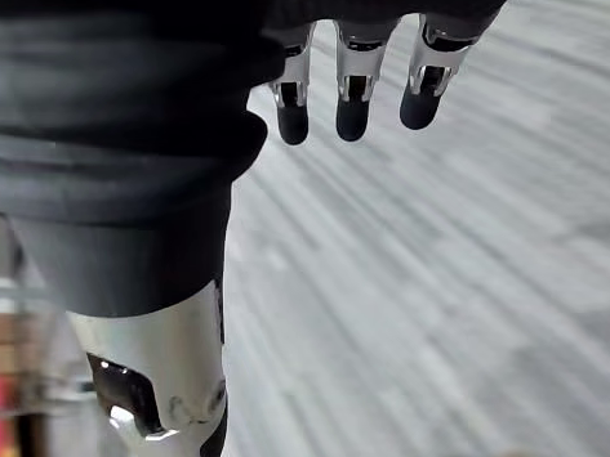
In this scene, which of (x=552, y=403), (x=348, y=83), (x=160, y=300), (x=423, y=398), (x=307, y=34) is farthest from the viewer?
(x=423, y=398)

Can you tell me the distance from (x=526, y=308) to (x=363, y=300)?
0.290 m

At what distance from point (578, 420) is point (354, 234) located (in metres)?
0.454

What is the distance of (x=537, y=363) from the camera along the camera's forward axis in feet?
1.817

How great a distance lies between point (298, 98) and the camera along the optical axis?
0.527ft

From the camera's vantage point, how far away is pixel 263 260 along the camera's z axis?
100.3cm

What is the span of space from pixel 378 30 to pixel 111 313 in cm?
10.3

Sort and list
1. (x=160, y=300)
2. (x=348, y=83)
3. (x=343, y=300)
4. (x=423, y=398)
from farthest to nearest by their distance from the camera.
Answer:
1. (x=343, y=300)
2. (x=423, y=398)
3. (x=348, y=83)
4. (x=160, y=300)

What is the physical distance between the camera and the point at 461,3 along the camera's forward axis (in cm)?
6.8

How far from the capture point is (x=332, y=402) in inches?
31.52

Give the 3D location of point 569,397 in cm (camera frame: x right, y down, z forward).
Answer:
(34.5, 22.1, 52.4)

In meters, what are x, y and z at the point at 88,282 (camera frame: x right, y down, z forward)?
(-0.032, 0.008, 0.057)

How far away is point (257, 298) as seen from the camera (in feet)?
3.307

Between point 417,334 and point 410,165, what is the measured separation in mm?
306

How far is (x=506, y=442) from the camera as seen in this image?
56.8 centimetres

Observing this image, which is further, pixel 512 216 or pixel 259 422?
pixel 259 422

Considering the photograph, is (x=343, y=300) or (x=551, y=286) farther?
(x=343, y=300)

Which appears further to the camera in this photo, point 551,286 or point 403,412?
point 403,412

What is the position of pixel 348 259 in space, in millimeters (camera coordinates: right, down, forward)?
(91, 64, 814)

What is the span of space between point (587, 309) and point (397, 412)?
1.132 ft

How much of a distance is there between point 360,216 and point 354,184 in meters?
0.073

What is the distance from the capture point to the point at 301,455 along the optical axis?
0.842m

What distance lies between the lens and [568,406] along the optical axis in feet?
1.717
